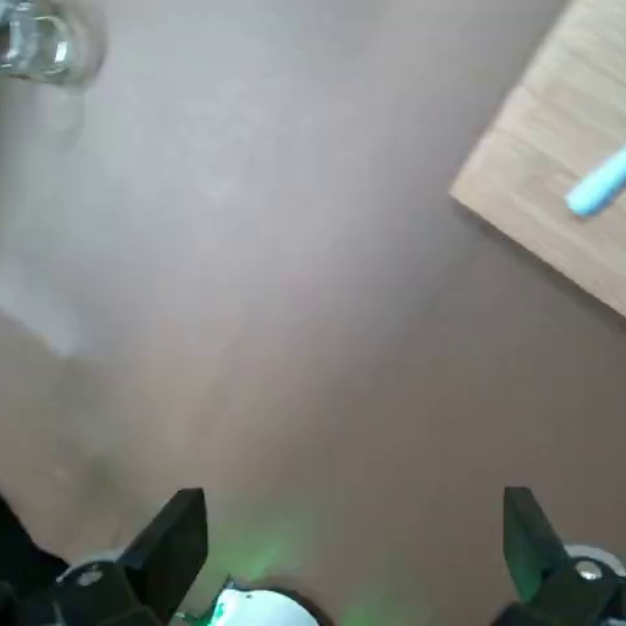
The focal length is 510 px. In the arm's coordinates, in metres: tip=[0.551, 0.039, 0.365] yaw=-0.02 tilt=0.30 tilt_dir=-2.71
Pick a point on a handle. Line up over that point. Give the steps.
Handle: at (600, 185)
Spot straight below the gripper: (476, 285)
Gap right in the picture ≈ 0.103 m
Gap up in the picture ≈ 0.093 m
Picture right, in the arm's axes = (cos(yaw), sin(yaw)) = (cos(-0.02), sin(-0.02)) = (1.000, -0.020)
Picture up, in the arm's axes = (-sin(yaw), cos(yaw)) = (0.020, 1.000)
Move = gap right × picture right + gap up × picture up = 0.103 × (1.000, -0.020) + 0.093 × (0.020, 1.000) = (0.105, 0.091) m
New position = tip + move = (0.551, 0.039) + (0.105, 0.091) = (0.656, 0.130) m
Distance to move = √(0.105² + 0.091²) = 0.139 m
Lined up before moving (within 0.02 m)? 0.139 ≥ 0.02, so no
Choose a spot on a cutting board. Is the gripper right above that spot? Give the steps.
Cutting board: at (614, 59)
Spot straight below the gripper: (476, 285)
Gap right in the picture ≈ 0.106 m
Gap up in the picture ≈ 0.193 m
Picture right, in the arm's axes = (cos(yaw), sin(yaw)) = (cos(-0.02), sin(-0.02)) = (1.000, -0.020)
Picture up, in the arm's axes = (-sin(yaw), cos(yaw)) = (0.020, 1.000)
Move = gap right × picture right + gap up × picture up = 0.106 × (1.000, -0.020) + 0.193 × (0.020, 1.000) = (0.110, 0.191) m
New position = tip + move = (0.551, 0.039) + (0.110, 0.191) = (0.661, 0.230) m
Distance to move = √(0.110² + 0.191²) = 0.220 m
Lined up (within 0.02 m)? 0.220 ≥ 0.02, so no
